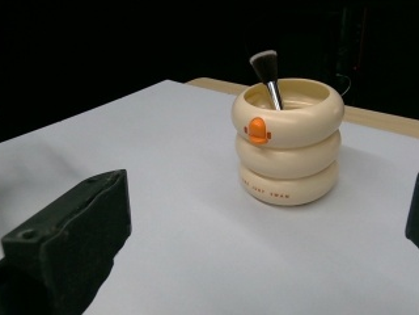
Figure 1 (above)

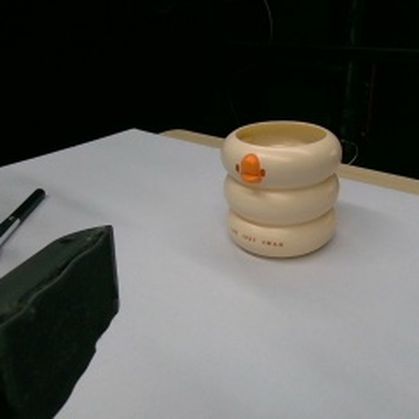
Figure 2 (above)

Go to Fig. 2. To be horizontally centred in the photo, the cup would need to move left.
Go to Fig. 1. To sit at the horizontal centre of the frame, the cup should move left.
